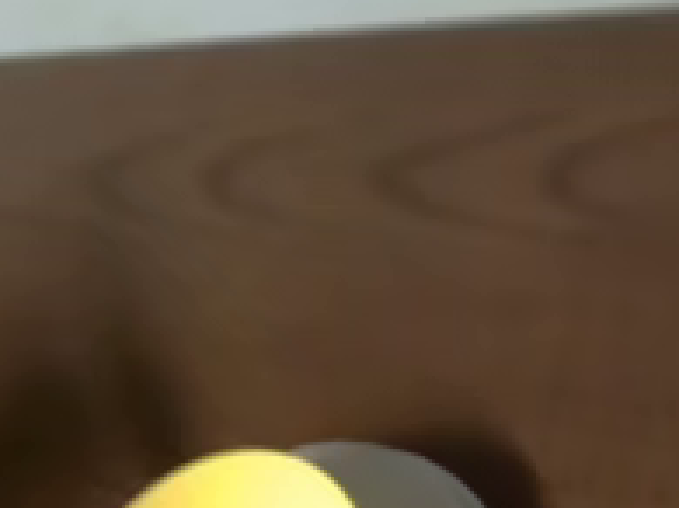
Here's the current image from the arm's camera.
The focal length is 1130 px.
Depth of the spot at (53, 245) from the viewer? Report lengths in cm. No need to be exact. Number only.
67
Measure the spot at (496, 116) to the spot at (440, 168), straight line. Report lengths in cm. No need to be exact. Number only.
4
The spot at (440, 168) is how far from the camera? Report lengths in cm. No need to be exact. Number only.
56
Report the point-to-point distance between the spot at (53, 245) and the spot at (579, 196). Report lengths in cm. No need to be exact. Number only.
31
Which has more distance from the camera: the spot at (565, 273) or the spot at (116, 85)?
spot at (116, 85)
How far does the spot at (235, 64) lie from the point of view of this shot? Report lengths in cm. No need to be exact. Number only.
69
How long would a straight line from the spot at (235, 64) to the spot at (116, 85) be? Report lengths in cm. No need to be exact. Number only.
9
